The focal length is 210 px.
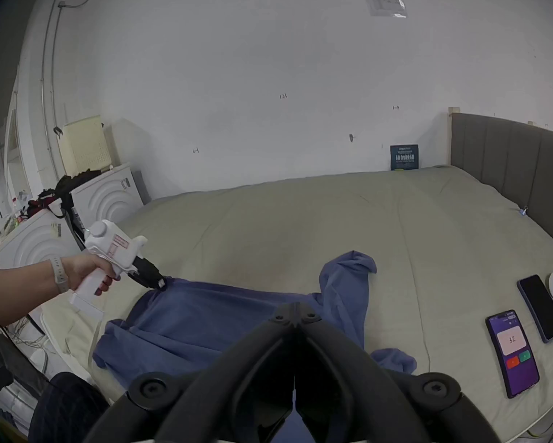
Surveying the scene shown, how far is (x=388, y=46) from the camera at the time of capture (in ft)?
2.35

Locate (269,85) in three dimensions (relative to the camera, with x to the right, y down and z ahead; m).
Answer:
(-0.053, -0.751, 0.985)

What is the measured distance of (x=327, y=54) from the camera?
830 mm

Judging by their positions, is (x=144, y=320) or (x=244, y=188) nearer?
(x=144, y=320)

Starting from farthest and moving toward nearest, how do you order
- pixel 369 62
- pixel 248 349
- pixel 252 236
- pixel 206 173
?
1. pixel 206 173
2. pixel 369 62
3. pixel 252 236
4. pixel 248 349

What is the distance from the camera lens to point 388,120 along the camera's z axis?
3.022ft

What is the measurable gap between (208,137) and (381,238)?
3.846 feet

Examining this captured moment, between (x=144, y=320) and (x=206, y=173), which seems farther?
(x=206, y=173)

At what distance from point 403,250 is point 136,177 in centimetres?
193.9

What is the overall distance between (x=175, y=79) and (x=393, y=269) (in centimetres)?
155.0

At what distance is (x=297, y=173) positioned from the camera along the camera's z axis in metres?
1.20

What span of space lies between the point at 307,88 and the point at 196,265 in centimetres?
100.4

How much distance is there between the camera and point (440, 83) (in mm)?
715

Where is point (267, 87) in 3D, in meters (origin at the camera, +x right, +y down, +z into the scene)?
(-0.060, -0.744, 0.990)

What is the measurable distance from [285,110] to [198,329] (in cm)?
108.8

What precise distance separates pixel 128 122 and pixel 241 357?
1910mm

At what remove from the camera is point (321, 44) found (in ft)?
2.65

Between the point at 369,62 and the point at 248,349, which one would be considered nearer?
the point at 248,349

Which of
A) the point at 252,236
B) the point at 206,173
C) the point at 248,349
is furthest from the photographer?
the point at 206,173

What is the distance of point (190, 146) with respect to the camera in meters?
1.27

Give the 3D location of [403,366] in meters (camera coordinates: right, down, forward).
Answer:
(0.171, 0.204, 0.201)

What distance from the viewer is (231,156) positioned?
1243 millimetres

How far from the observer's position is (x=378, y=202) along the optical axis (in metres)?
0.66
